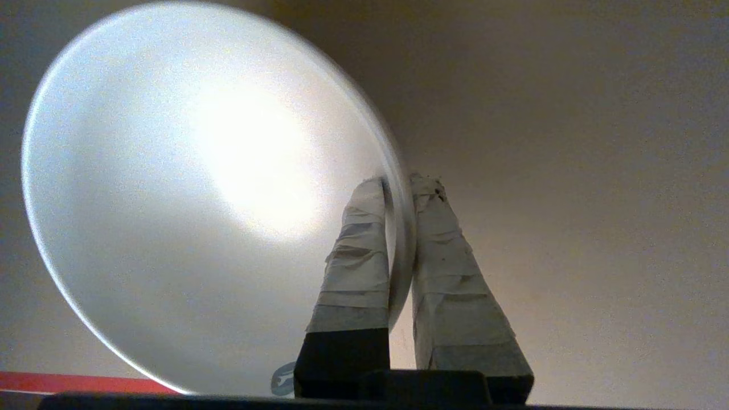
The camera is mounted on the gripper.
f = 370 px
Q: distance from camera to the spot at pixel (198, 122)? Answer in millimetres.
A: 141 mm
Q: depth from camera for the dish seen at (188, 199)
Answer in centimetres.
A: 15.0 cm
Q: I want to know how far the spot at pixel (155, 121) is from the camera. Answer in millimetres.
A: 137 mm
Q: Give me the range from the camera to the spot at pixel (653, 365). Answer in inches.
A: 4.8 in
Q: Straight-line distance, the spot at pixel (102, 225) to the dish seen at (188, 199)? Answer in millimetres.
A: 32 mm
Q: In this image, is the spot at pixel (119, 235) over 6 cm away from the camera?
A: Yes
